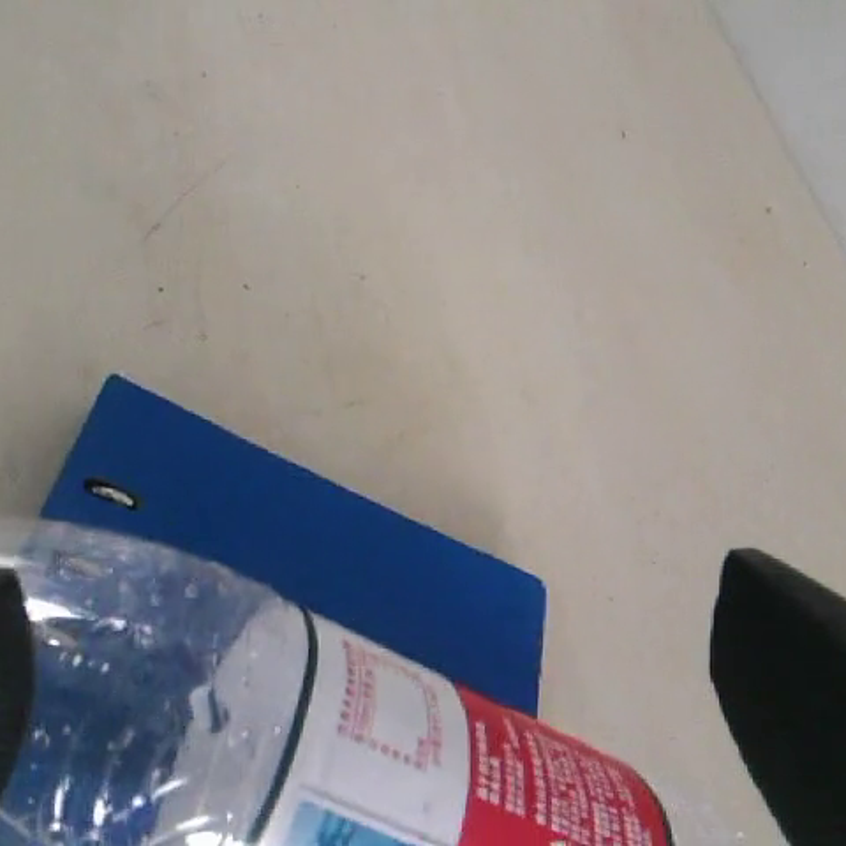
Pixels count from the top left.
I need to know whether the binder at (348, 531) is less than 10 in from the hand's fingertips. Yes.
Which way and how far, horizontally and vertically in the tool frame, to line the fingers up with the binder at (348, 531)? 0.3 in left and 2.1 in down.
